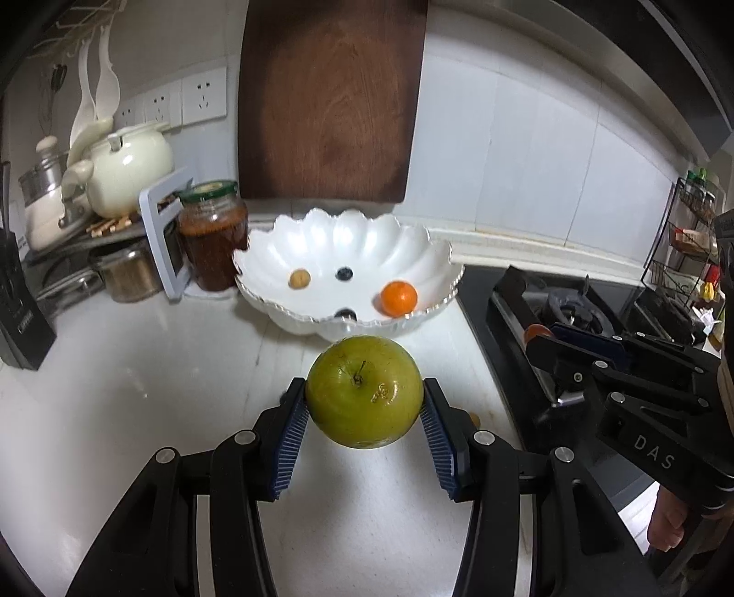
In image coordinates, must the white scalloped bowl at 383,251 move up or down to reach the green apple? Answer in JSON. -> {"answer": "down"}
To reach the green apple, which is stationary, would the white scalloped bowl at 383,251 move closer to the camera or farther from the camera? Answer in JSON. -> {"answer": "closer"}
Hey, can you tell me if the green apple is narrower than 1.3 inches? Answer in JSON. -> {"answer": false}
